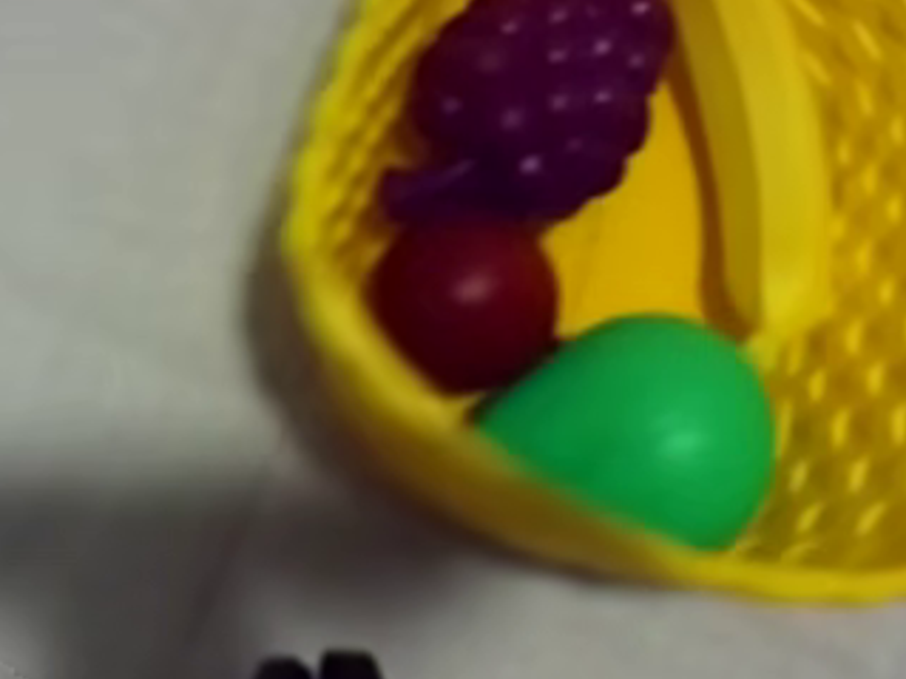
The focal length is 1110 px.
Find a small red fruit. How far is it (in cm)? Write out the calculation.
Position in the image: (461, 288)
Edge pixels: (462, 220), (462, 390)
Size in the image = 390 - 220 = 170 px
Actual size ~ 3.9 cm
Depth = focal length * actual size / size in the image = 1110 * 3.9 / 170 = 25.5 cm
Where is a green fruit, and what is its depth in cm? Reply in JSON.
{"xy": [634, 421], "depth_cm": 23.2}
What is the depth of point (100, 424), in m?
0.275
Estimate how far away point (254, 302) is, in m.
0.289
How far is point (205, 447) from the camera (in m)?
0.280
